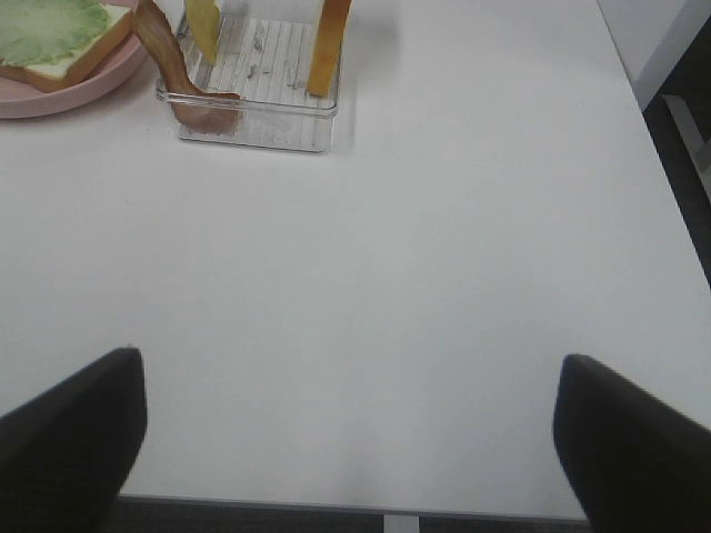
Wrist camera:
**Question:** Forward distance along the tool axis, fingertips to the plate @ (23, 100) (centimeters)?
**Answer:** 32.5 centimeters more.

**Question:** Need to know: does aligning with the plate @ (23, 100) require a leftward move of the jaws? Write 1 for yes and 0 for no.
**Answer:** 1

